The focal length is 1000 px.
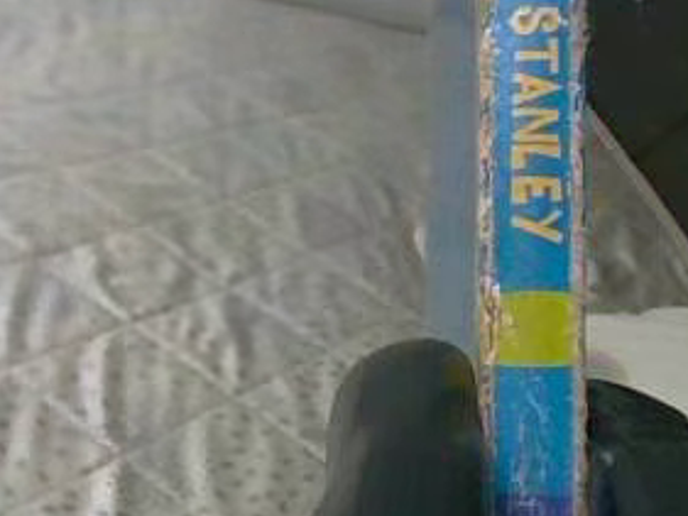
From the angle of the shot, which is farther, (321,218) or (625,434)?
(321,218)

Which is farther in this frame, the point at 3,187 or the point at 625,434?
the point at 3,187

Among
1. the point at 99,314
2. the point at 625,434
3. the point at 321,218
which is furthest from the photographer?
the point at 321,218

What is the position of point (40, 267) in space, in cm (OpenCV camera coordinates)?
(-21.1, 0.8, 73.2)

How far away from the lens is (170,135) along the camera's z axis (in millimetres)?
955

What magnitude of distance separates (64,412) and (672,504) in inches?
22.98

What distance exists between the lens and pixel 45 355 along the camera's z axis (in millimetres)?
655

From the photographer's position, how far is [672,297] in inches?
37.00

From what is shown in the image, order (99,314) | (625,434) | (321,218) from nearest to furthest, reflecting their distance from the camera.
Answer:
(625,434) → (99,314) → (321,218)

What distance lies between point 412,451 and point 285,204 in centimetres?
83.1

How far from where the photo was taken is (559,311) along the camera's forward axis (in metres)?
0.076

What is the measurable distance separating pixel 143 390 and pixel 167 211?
22.8 cm

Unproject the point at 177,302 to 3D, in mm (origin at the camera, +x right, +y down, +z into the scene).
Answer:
(-118, 33, 739)

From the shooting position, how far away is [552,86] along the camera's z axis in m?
0.085

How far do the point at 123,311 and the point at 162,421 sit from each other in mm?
112

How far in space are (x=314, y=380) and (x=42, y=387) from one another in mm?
178

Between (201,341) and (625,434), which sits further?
(201,341)

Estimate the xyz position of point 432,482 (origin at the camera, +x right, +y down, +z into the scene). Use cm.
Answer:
(0.6, 1.6, 7.0)

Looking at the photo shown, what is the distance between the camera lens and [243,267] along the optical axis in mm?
799

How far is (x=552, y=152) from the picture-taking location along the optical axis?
83mm

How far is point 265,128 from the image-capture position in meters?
1.019

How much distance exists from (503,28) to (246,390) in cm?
60.2

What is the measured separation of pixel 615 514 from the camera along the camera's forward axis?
0.070 m
